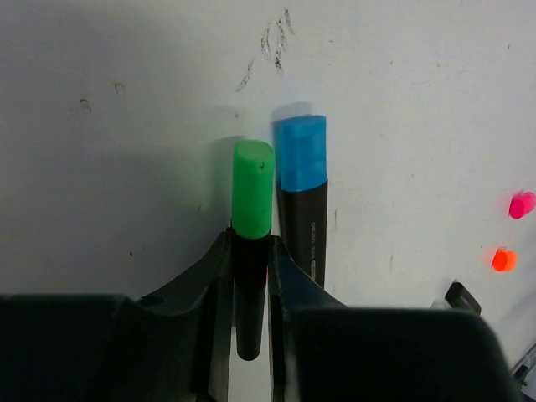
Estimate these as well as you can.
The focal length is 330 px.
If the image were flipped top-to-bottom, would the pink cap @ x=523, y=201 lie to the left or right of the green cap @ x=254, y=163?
Right
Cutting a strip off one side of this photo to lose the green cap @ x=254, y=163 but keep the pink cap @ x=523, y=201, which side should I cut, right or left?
Left
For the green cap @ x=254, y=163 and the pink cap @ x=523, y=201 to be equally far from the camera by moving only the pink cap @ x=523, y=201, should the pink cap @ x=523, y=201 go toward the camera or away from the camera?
Toward the camera
